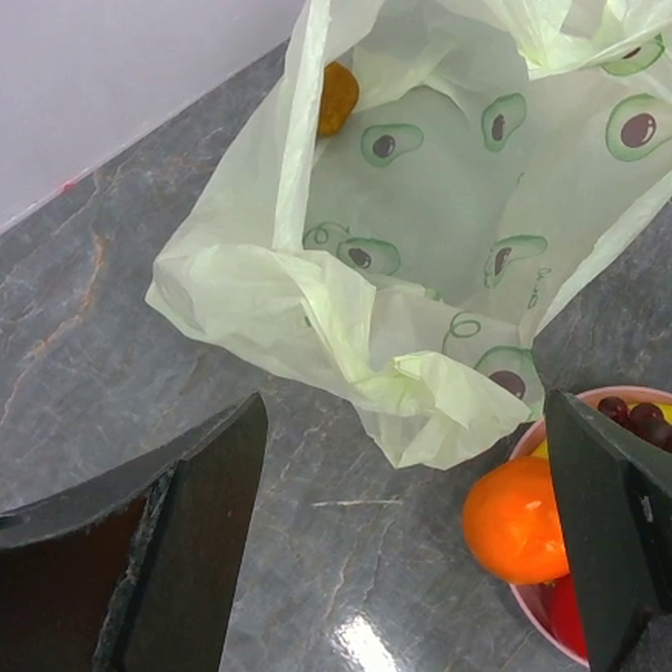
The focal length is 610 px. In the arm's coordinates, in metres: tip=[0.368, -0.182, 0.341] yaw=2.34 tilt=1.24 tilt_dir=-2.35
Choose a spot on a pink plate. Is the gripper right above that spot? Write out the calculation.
Pink plate: pixel (534, 597)
Where the gripper would land: (421, 465)
Gap right in the image ≈ 0.068 m
Gap up in the image ≈ -0.060 m
Image right, in the arm's axes = (cos(yaw), sin(yaw)) = (cos(2.34), sin(2.34)) = (-0.696, 0.718)
Image up, in the arm's axes = (-sin(yaw), cos(yaw)) = (-0.718, -0.696)
Move = gap right × image right + gap up × image up = 0.068 × (-0.696, 0.718) + (-0.060) × (-0.718, -0.696) = (-0.004, 0.091) m
New position = tip + move = (0.368, -0.182) + (-0.004, 0.091) = (0.364, -0.091) m
Length of the move = √((-0.004)² + 0.091²) = 0.091 m
Lined up (within 0.02 m)? 0.091 ≥ 0.02, so no
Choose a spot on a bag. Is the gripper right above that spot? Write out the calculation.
Bag: pixel (387, 262)
Where the gripper would land: (421, 465)
Gap right in the image ≈ -0.036 m
Gap up in the image ≈ 0.202 m
Image right, in the arm's axes = (cos(yaw), sin(yaw)) = (cos(2.34), sin(2.34)) = (-0.696, 0.718)
Image up, in the arm's axes = (-sin(yaw), cos(yaw)) = (-0.718, -0.696)
Move = gap right × image right + gap up × image up = -0.036 × (-0.696, 0.718) + 0.202 × (-0.718, -0.696) = (-0.120, -0.166) m
New position = tip + move = (0.368, -0.182) + (-0.120, -0.166) = (0.248, -0.348) m
Length of the move = √((-0.120)² + (-0.166)²) = 0.205 m
Lined up (within 0.02 m)? 0.205 ≥ 0.02, so no
